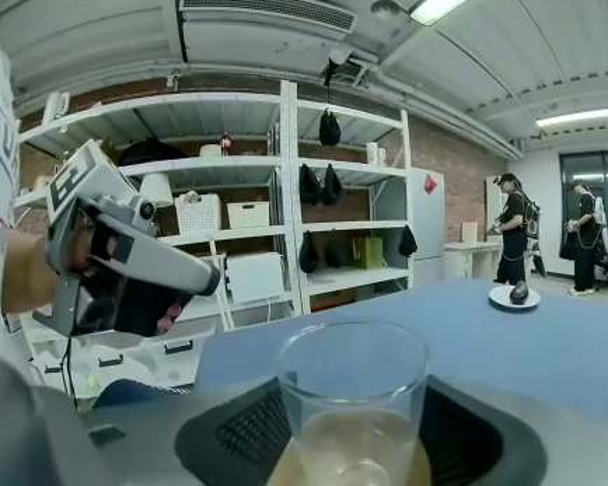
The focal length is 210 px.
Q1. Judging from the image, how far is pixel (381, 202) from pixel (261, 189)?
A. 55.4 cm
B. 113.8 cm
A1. B. 113.8 cm

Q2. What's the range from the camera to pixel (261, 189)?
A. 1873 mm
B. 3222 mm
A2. A. 1873 mm

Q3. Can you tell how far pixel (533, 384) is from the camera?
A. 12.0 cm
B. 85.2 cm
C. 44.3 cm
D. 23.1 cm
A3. A. 12.0 cm

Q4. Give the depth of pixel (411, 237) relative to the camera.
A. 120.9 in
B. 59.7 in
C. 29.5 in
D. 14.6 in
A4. B. 59.7 in

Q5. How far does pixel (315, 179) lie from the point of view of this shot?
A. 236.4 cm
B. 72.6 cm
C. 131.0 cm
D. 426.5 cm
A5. C. 131.0 cm

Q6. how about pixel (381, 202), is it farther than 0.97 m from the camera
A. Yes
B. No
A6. A. Yes

